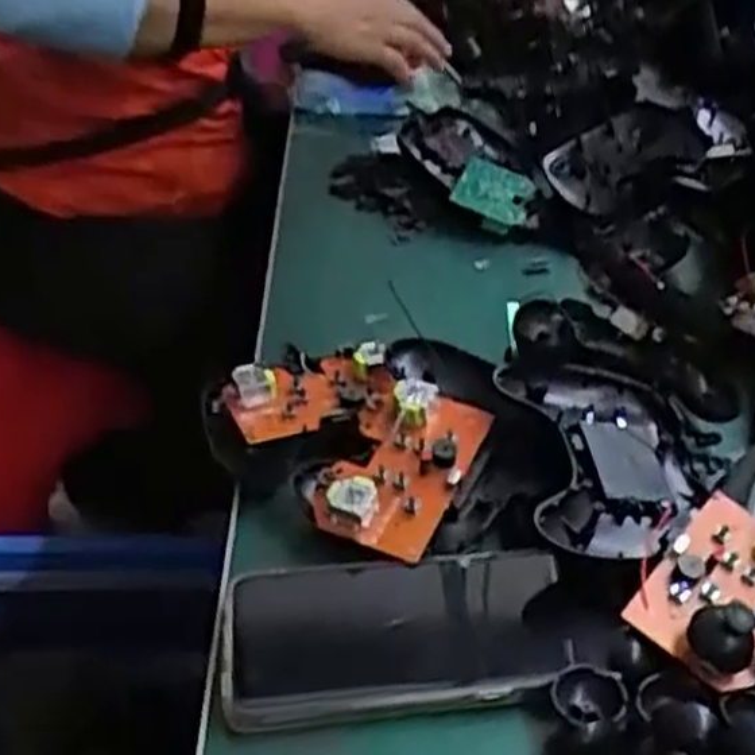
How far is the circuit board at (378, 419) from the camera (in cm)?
51.8
